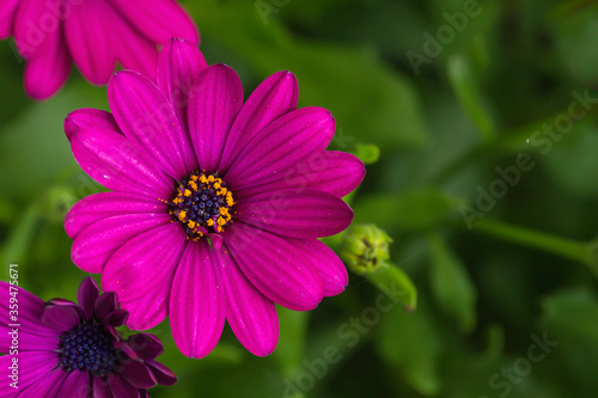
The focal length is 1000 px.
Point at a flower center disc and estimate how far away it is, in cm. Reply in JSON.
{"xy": [202, 204], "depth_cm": 20.3}
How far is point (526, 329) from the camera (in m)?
0.298
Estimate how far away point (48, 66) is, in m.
0.229
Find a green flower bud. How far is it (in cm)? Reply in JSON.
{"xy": [365, 249], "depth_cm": 21.1}
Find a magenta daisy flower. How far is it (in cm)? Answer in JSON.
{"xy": [211, 200], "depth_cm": 20.4}
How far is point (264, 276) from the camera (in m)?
0.193
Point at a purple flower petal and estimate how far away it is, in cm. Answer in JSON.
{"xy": [317, 176], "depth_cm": 19.1}
